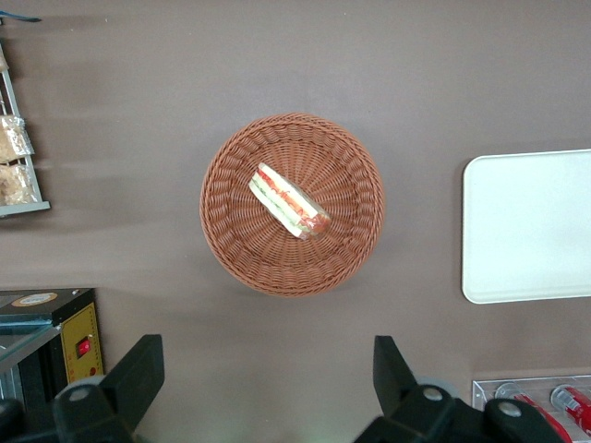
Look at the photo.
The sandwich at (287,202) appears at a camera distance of 52 cm.
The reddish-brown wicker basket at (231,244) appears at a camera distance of 61 cm.
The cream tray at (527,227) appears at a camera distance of 63 cm.
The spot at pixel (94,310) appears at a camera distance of 64 cm.
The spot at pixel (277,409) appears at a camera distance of 69 cm.
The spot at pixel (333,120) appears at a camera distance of 60 cm.
